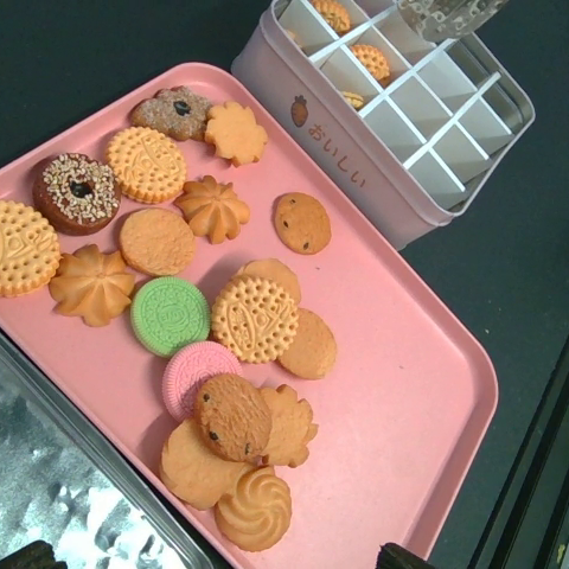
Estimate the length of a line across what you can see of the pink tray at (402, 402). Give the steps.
True span ≈ 30.6 cm
Edge pixels: (55, 137), (436, 536)
Span in the image = sqrt((436 - 55)^2 + (536 - 137)^2) = 552 px
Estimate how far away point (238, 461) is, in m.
0.24
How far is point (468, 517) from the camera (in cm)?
31.7
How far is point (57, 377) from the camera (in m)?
0.23
